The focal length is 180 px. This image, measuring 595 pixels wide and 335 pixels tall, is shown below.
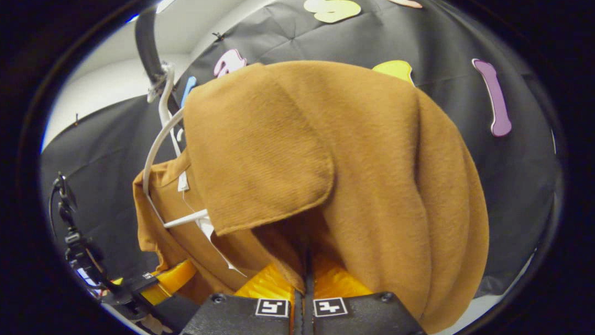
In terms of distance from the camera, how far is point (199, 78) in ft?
2.370

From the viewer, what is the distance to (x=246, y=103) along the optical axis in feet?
0.244

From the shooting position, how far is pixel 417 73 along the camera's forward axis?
0.320 m

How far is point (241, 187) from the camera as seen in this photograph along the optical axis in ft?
0.237

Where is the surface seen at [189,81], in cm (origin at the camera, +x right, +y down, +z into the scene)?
(-63.9, -59.5, 78.1)

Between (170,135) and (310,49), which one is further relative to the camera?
(170,135)

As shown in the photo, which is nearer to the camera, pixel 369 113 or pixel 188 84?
pixel 369 113

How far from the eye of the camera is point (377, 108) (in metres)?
0.061

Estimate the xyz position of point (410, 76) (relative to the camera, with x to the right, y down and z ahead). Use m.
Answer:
(0.290, -0.280, 0.331)

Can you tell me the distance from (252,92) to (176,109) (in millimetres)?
1183

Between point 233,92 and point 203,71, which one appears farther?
point 203,71

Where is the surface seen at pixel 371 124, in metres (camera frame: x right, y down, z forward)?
(0.028, -0.020, 0.063)

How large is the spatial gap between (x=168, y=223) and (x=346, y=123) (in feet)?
0.737

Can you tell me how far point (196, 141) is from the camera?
78 mm

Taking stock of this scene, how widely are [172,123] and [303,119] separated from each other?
0.126 metres

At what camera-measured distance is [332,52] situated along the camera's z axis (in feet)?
1.399

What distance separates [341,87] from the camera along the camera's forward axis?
0.068 meters

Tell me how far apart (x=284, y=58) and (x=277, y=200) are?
24.70 inches

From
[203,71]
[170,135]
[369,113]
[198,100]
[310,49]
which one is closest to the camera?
[369,113]

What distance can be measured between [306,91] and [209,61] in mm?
956

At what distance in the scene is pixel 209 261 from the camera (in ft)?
0.555

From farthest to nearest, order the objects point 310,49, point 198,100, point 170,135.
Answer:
point 170,135, point 310,49, point 198,100

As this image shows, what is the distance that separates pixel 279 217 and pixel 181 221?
152mm
